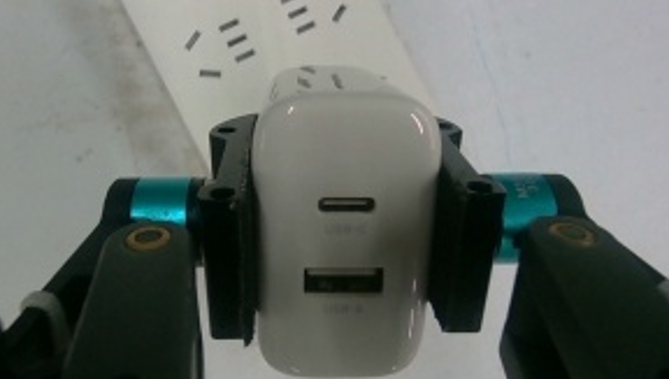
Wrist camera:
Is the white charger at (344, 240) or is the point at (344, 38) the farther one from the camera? The point at (344, 38)
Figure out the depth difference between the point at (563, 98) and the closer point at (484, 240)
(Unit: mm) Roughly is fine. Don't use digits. One hundred fifty-six millimetres
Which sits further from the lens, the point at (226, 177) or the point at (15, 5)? The point at (15, 5)
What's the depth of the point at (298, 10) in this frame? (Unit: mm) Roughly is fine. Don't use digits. One hundred eighty-six millimetres
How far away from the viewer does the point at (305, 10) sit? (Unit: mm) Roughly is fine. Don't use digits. One hundred eighty-seven millimetres
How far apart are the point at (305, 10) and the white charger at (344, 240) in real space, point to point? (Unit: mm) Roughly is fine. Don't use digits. One hundred twenty millimetres
